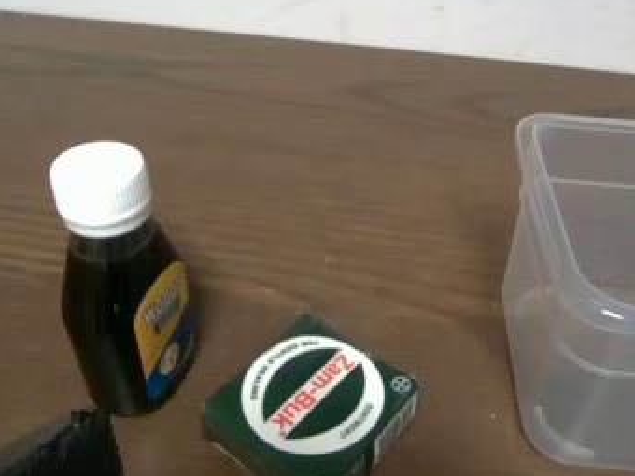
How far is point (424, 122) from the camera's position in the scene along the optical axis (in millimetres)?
468

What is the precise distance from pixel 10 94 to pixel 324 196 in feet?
0.884

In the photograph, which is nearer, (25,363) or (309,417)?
(309,417)

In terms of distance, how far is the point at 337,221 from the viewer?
37.2 centimetres

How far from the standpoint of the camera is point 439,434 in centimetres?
25.8

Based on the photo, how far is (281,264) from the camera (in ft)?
1.118

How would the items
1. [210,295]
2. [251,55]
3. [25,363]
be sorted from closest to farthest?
[25,363]
[210,295]
[251,55]

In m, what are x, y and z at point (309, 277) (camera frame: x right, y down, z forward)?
(-0.003, 0.021, 0.333)

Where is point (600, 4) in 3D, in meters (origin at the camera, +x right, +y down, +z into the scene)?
(0.256, -0.211, 0.515)

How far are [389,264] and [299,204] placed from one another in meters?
0.075

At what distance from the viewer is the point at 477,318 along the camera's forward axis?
310 mm

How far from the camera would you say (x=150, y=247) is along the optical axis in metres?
0.228

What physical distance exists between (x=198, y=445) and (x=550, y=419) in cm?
14.2

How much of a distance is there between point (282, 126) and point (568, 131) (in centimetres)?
24.0

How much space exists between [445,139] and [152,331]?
0.282 metres

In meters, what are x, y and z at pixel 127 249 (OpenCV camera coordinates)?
(-0.065, 0.004, 0.219)

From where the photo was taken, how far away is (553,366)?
0.217 metres

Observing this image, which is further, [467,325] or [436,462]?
[467,325]

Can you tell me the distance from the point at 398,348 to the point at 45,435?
22.4cm

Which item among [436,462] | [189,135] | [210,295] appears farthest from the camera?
[189,135]

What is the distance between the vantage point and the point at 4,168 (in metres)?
0.408

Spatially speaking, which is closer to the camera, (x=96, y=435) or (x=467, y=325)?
(x=96, y=435)

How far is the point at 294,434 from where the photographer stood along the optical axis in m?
0.229
